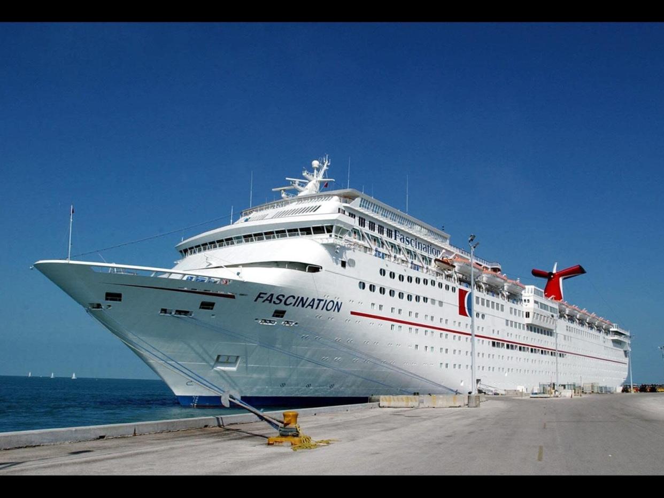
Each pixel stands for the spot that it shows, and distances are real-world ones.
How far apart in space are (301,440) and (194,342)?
13698 millimetres

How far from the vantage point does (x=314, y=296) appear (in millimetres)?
27047

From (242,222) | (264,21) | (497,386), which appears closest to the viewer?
(264,21)

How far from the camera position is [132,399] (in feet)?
170

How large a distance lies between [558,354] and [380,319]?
3900 centimetres

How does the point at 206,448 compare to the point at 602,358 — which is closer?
the point at 206,448

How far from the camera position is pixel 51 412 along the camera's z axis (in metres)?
35.8

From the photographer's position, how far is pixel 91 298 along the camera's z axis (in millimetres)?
23641

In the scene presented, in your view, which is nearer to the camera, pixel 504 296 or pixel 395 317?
pixel 395 317

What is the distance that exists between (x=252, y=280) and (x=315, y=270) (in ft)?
11.8

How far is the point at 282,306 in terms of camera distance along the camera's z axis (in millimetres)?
25875

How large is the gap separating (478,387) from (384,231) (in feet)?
54.6

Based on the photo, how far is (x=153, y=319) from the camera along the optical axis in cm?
2391

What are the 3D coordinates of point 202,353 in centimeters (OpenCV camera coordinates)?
(-586, 473, 2519)

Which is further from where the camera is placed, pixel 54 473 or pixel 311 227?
pixel 311 227

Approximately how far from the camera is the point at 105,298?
23.4m

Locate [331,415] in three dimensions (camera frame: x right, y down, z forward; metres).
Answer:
(-0.03, 6.39, 21.30)

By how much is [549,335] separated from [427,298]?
29.8m

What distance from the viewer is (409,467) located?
9508 mm

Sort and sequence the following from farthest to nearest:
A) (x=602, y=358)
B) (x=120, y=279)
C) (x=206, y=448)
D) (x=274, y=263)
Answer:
(x=602, y=358)
(x=274, y=263)
(x=120, y=279)
(x=206, y=448)

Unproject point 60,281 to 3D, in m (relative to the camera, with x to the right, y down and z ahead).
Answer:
(-11.49, 1.37, 23.58)

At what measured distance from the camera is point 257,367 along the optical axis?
26391 millimetres

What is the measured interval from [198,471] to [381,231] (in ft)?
86.5
